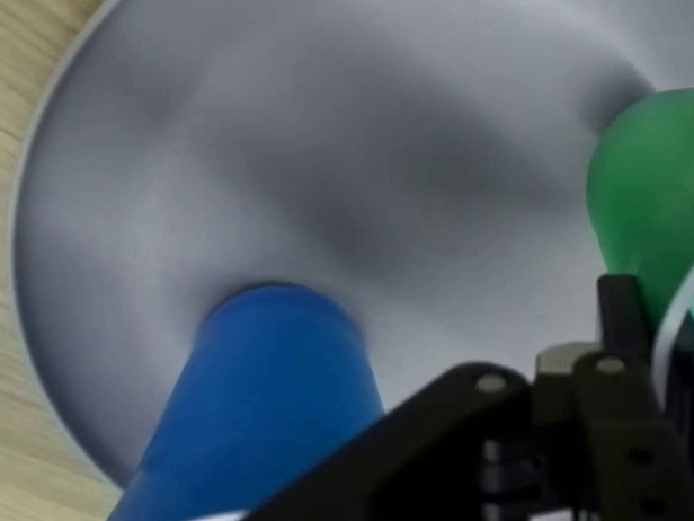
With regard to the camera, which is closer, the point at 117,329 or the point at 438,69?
the point at 438,69

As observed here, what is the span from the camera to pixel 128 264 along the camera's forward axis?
275 mm

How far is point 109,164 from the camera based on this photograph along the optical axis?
0.257 m

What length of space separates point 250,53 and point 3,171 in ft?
0.267

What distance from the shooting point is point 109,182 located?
260 millimetres

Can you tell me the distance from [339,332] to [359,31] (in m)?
0.094

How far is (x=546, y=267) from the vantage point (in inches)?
11.38

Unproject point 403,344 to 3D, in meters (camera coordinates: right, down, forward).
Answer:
(0.021, 0.030, 0.298)

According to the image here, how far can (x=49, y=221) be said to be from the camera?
0.260m

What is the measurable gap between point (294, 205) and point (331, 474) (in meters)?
0.174

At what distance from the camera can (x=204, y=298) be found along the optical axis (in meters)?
0.284

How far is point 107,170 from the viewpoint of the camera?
0.848 ft

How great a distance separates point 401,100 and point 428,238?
0.161 ft

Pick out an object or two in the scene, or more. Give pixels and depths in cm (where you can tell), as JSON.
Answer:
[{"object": "green cup", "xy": [674, 173]}, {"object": "blue cup", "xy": [261, 398], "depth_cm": 21.9}]

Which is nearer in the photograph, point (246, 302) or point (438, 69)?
point (438, 69)

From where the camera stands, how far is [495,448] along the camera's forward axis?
117mm

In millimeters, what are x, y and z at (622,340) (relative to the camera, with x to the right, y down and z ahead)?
(46, 13, 134)
